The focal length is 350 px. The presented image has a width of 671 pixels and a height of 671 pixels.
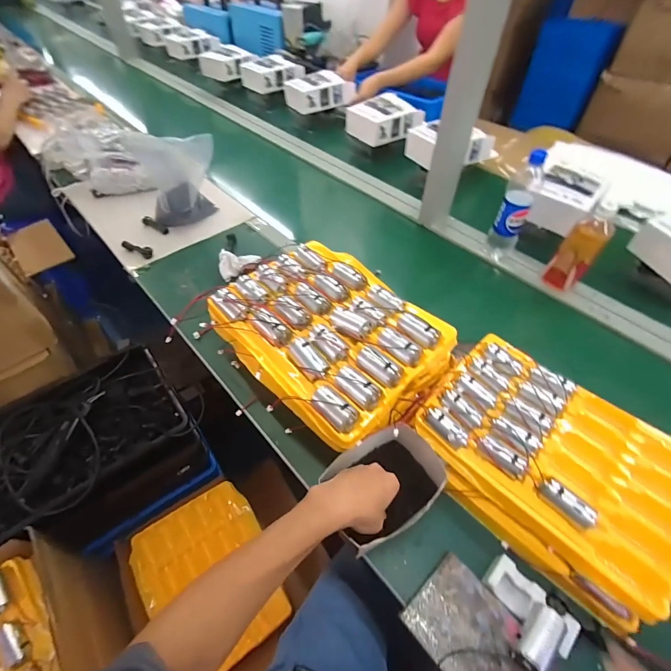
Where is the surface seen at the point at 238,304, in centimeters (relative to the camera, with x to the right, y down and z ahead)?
(-15.3, -4.9, 54.6)

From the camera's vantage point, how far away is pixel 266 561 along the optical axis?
0.329 meters

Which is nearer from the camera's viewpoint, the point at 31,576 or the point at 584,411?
the point at 584,411

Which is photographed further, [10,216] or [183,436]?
[10,216]

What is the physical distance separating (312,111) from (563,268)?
100.7cm

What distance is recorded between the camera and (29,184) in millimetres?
1369

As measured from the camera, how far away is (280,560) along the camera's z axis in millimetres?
332

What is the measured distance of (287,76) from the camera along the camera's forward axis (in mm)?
1393

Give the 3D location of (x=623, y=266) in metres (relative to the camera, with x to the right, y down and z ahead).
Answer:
(0.643, -0.155, 0.778)

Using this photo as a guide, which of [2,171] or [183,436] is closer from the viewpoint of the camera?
[183,436]

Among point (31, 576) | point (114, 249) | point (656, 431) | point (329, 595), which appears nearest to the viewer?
point (656, 431)

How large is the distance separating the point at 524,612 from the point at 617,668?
16.9 cm

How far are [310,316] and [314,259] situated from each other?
135 millimetres

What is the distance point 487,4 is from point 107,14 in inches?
86.47

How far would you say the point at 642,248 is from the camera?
0.732 m

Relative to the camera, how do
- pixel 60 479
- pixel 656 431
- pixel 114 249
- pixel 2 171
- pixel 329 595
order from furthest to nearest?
pixel 2 171
pixel 114 249
pixel 60 479
pixel 329 595
pixel 656 431

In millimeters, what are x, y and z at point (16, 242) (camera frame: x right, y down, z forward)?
(-1002, -291, 1095)

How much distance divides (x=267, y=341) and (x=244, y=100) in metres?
1.447

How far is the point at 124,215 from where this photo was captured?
0.932 m

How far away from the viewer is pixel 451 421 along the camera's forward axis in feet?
1.623

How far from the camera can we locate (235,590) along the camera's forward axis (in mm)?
314

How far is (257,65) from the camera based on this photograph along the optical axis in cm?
139.1

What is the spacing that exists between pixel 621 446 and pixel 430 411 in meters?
0.275
